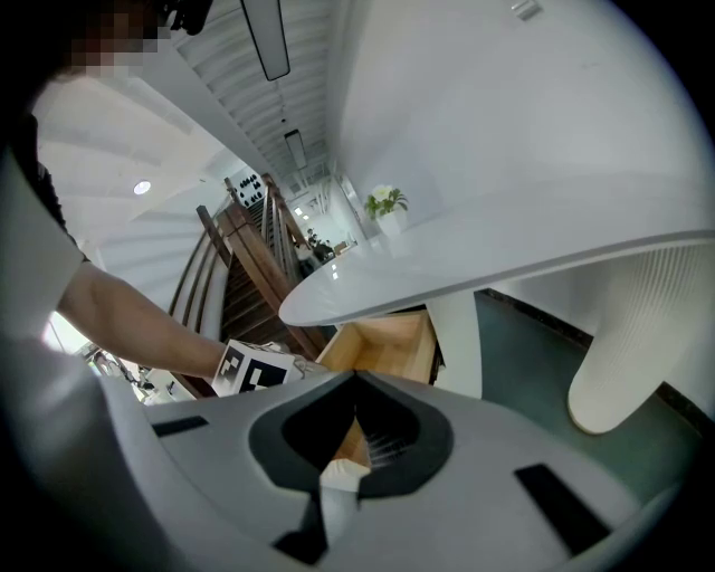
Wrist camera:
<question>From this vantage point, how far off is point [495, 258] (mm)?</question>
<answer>145mm</answer>
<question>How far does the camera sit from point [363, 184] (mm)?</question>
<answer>2272mm</answer>
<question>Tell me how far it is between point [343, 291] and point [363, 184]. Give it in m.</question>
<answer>2.526m</answer>
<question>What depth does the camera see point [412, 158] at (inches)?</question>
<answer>41.2in</answer>
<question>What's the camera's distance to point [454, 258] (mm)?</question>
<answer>189mm</answer>
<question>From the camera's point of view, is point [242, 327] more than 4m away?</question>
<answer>No</answer>
